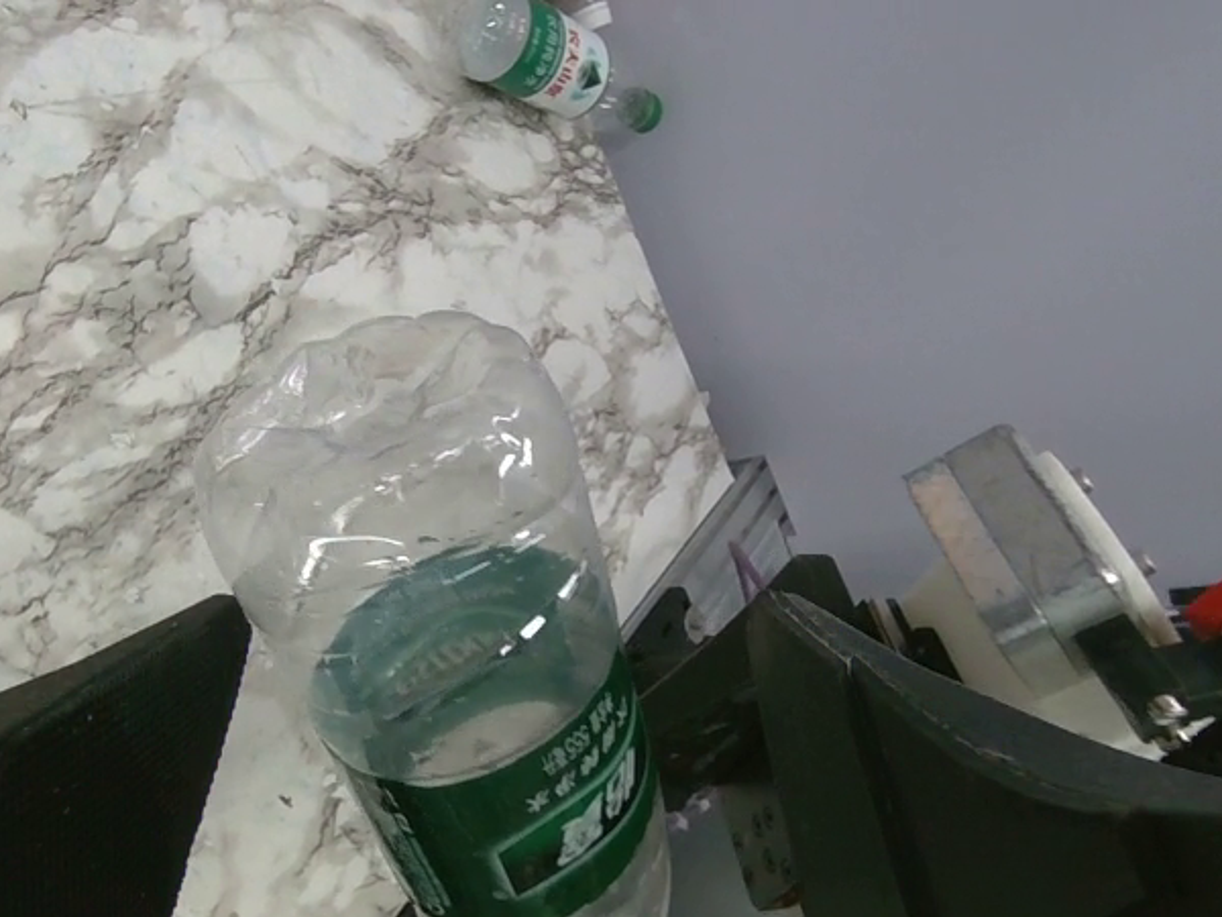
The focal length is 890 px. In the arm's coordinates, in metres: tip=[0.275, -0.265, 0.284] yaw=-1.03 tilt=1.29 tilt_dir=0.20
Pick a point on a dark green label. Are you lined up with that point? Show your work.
Dark green label: pixel (514, 840)
Going straight down, the gripper lands at: (494, 610)
Gap right in the picture: about 0.023 m
Gap up in the picture: about -0.039 m
Picture right, in the arm's axes = (cos(yaw), sin(yaw)) = (cos(-1.03), sin(-1.03)) = (0.515, -0.857)
Picture up, in the arm's axes = (-sin(yaw), cos(yaw)) = (0.857, 0.515)
Move = gap right * picture right + gap up * picture up = 0.023 * (0.515, -0.857) + (-0.039) * (0.857, 0.515) = (-0.022, -0.040) m
Goal = tip + move = (0.275, -0.265) + (-0.022, -0.040) = (0.253, -0.305) m
Length of the move = sqrt((-0.022)^2 + (-0.040)^2) = 0.046 m
Lined up (within 0.02 m)? 0.046 >= 0.02, so no
